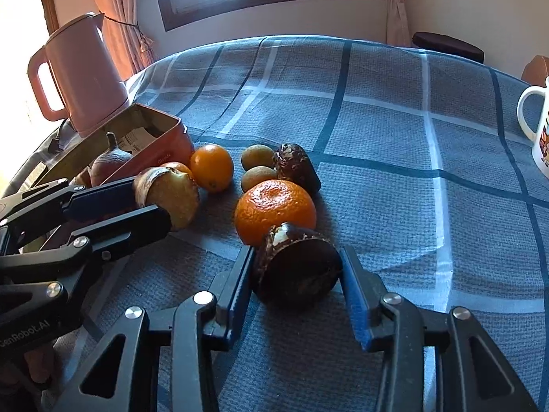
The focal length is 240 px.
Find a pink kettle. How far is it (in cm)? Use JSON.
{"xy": [101, 102], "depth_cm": 31.8}
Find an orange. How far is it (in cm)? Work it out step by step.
Location: (276, 201)
Opposite edges: (234, 222), (311, 198)
Apparent size = √((311 - 234)² + (222 - 198)²) = 81 px
Actual size ≈ 4.5 cm
Depth = focal length · actual size / apparent size = 240 · 4.5 / 81 = 13.3 cm
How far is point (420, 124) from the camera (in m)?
0.226
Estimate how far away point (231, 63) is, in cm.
32.4
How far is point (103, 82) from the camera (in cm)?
30.9
